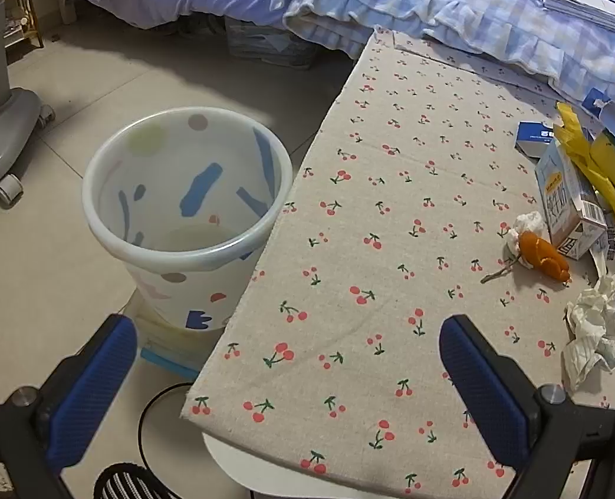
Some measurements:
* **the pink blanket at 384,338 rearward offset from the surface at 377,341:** No pink blanket in this image.
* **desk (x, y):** 361,177
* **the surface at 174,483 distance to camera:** 389 millimetres.
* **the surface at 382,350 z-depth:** 213 millimetres.
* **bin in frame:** True.
